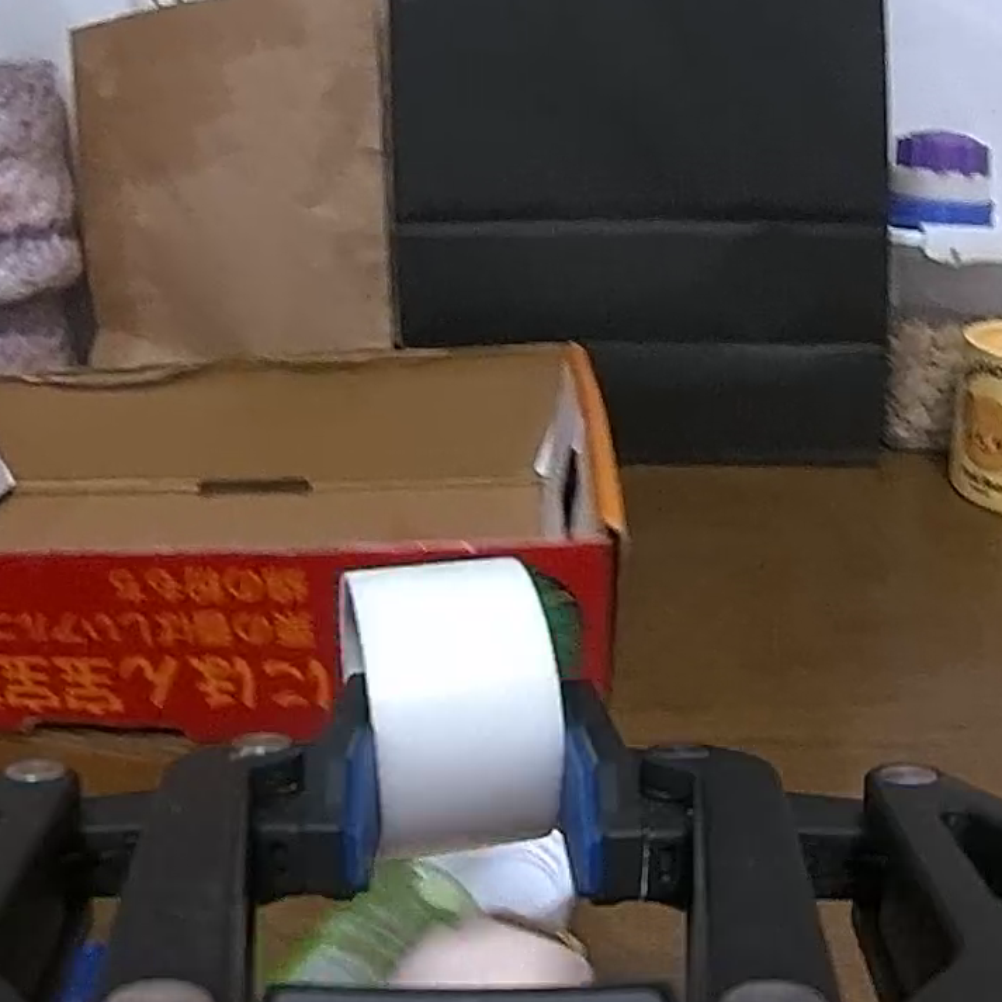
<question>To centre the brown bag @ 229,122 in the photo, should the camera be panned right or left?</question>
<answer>left</answer>
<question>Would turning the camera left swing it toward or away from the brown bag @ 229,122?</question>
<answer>toward</answer>
